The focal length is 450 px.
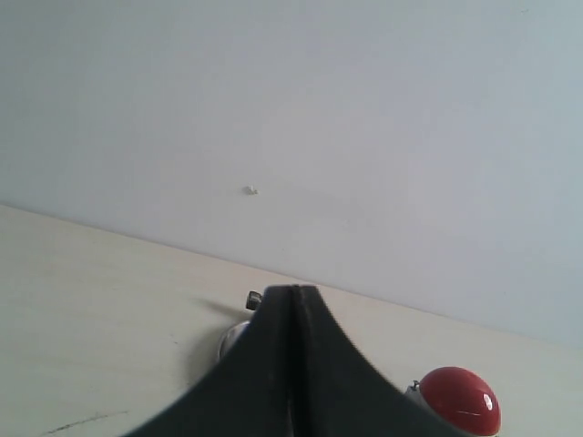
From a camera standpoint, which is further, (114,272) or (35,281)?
(114,272)

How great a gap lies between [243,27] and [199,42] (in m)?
0.061

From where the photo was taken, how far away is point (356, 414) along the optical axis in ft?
0.208

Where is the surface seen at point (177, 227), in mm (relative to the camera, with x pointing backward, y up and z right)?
(-681, -44, -171)

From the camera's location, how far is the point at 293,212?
70.5 cm

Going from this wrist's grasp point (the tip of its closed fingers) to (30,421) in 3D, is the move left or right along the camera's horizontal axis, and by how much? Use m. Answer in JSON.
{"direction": "left", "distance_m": 0.195}

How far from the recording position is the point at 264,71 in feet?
2.020

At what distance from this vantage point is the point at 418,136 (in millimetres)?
693

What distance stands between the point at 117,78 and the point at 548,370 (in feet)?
2.791

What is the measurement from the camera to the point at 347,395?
69mm

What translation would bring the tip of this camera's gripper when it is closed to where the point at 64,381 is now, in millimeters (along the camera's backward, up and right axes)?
(-264, -123, -192)

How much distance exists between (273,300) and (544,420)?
70.0cm

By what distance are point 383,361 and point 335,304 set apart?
0.437ft

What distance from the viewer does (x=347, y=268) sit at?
76.3 cm

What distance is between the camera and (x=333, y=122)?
0.660m

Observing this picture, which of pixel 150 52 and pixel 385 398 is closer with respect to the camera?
pixel 385 398

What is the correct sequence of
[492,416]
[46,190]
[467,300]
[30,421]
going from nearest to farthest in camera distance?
[30,421]
[492,416]
[46,190]
[467,300]

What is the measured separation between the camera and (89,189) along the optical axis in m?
0.636

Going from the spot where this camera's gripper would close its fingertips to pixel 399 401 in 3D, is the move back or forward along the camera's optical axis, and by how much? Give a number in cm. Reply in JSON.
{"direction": "back", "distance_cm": 5.2}

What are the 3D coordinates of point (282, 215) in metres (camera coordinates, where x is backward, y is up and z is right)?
(-0.704, -0.027, -0.011)

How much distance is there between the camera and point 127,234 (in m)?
0.668

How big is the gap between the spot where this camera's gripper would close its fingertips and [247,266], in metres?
0.612

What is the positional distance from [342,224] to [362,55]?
26.3 centimetres

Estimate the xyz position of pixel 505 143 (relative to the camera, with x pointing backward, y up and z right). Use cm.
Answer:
(-72.4, 8.8, 34.5)

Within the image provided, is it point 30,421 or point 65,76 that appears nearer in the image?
point 30,421

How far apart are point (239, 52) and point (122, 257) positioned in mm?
317

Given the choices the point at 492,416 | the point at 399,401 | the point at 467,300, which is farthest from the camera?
the point at 467,300
